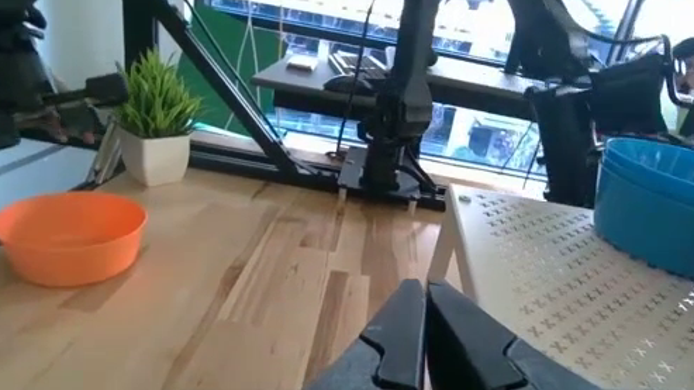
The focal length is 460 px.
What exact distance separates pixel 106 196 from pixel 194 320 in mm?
176

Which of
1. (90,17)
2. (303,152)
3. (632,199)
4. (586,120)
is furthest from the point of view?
(90,17)

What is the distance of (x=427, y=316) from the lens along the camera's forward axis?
8.4cm

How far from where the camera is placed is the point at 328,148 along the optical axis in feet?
2.85

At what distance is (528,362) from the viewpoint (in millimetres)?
63

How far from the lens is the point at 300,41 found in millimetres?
3288

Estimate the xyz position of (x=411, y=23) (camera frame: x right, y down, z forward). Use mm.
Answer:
(88, -228, 614)

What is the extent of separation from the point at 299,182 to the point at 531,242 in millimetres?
476

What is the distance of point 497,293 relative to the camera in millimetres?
213

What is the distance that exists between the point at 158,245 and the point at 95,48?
279.0 centimetres

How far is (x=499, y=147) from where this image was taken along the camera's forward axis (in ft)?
10.97

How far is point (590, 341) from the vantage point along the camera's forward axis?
18.7 centimetres

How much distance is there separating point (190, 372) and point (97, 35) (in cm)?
299.3

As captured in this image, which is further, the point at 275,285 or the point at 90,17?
the point at 90,17

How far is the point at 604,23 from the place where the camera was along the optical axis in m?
3.32

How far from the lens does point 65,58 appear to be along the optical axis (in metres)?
2.69

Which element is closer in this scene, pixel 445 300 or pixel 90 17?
pixel 445 300

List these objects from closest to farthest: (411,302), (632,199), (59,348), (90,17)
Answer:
(411,302), (632,199), (59,348), (90,17)

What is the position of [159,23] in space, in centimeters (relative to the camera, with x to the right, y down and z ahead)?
(-25.8, -23.8, 66.7)

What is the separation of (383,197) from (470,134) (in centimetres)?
285.4

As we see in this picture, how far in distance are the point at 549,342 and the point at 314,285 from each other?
12.33 inches

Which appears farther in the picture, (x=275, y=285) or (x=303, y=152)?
(x=303, y=152)

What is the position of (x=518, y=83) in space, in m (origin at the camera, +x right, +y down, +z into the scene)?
(0.498, -0.320, 1.295)
